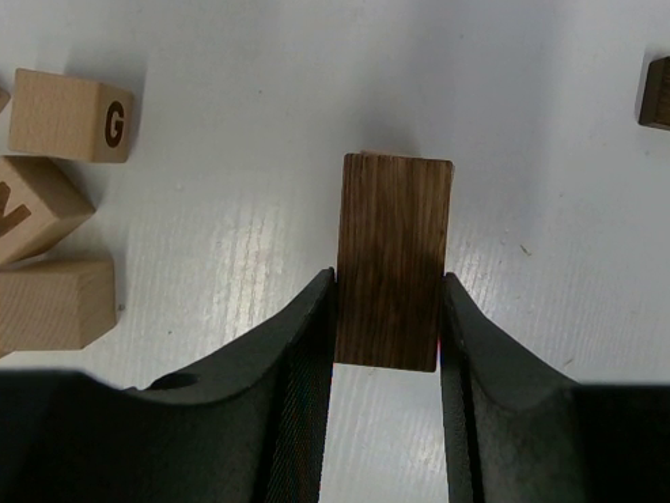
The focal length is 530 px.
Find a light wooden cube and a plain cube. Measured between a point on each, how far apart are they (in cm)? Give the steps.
Light wooden cube: at (72, 118), depth ≈ 19.1 cm
Plain cube: at (56, 303), depth ≈ 19.6 cm
Gap in the image plane ≈ 6.9 cm
Depth gap = 19.6 − 19.1 = 0.5 cm
Total distance = √(gap in the image plane² + depth gap²) = √(6.9² + 0.5²) = 6.9 cm
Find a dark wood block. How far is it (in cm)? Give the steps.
Location: (394, 195)
Edges: (381, 366), (399, 157)
Span in pixels = √((399 − 381)² + (366 − 157)²) = 210 px
Real span ≈ 5.9 cm
Distance = focal length × real span ÷ span in pixels = 530 × 5.9 ÷ 210 = 14.9 cm
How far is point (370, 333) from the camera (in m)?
0.149
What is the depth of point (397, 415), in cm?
24.5
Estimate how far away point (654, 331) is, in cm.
25.5
